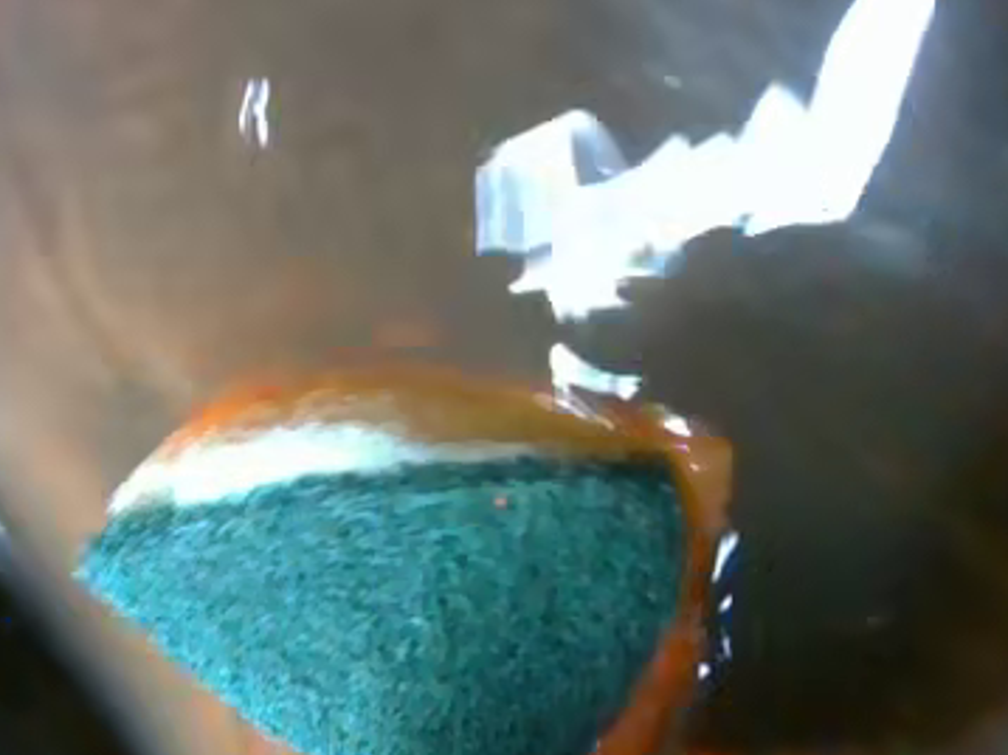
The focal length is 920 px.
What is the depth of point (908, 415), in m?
0.07
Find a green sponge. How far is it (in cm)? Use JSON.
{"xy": [415, 607], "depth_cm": 7.6}
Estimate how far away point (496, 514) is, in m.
0.07
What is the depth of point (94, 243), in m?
0.10
